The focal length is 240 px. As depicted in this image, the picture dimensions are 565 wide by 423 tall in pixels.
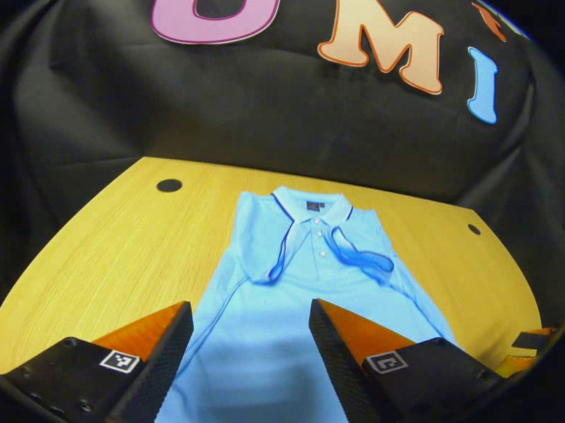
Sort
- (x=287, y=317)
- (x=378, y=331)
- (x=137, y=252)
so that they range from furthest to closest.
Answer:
(x=137, y=252) > (x=287, y=317) > (x=378, y=331)

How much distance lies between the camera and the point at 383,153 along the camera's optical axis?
0.518 metres

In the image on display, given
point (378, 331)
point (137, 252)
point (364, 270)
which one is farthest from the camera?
point (364, 270)

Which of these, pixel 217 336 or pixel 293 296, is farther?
pixel 293 296

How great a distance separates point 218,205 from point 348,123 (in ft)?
1.136

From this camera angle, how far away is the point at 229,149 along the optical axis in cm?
51.5

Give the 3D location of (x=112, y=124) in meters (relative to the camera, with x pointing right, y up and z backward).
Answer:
(-0.413, 0.250, -0.425)

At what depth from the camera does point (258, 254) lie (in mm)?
311

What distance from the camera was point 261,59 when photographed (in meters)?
0.380

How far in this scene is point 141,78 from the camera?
14.77 inches

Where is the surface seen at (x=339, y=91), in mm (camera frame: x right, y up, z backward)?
(129, 287, -426)

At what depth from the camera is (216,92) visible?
0.425 m

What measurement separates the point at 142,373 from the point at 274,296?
0.690 ft

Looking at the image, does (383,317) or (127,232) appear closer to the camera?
(383,317)

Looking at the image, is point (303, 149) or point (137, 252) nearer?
point (137, 252)

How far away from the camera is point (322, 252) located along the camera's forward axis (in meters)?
0.334

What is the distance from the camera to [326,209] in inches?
17.18

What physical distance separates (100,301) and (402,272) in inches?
16.21

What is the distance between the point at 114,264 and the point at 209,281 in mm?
133

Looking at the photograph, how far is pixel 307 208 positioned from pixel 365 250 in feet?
0.460

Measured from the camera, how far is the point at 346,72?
1.294 feet

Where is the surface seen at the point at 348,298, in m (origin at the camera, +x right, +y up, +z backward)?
(0.086, -0.124, -0.269)

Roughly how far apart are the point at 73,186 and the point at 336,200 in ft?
2.293
